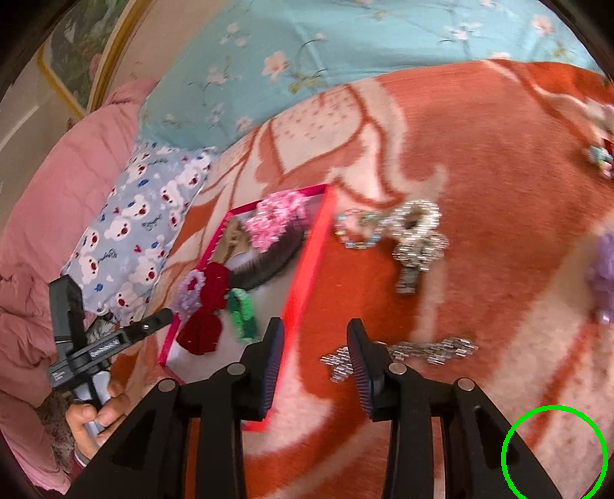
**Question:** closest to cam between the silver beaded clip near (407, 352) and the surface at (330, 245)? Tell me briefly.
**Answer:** The silver beaded clip near (407, 352) is in front.

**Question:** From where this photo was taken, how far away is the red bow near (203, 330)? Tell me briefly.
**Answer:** That's 10.9 in.

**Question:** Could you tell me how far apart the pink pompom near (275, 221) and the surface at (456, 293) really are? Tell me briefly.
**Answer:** 8.8 in or so.

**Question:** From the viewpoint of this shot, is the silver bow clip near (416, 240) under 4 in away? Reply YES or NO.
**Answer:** NO

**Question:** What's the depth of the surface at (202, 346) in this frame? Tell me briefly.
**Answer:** The camera is 10.6 in from the surface at (202, 346).

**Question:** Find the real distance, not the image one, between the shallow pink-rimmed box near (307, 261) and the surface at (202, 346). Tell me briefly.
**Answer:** Roughly 7.0 in in a straight line.

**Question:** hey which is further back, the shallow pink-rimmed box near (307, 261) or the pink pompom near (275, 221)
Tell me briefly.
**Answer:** The pink pompom, I'd say.

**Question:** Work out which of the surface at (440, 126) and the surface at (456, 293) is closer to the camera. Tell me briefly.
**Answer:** The surface at (456, 293) is nearer.

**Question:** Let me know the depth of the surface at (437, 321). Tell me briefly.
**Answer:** 6.4 in, roughly.

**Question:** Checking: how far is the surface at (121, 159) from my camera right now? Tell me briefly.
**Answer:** It's about 20.0 in away.

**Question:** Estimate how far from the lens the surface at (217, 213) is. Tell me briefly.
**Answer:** The camera is 18.8 in from the surface at (217, 213).

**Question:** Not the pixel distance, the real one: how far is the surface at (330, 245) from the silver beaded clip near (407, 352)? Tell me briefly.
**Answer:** ~5.8 in

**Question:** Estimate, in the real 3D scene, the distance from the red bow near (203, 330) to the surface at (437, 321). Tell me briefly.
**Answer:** Somewhere around 10.6 in.

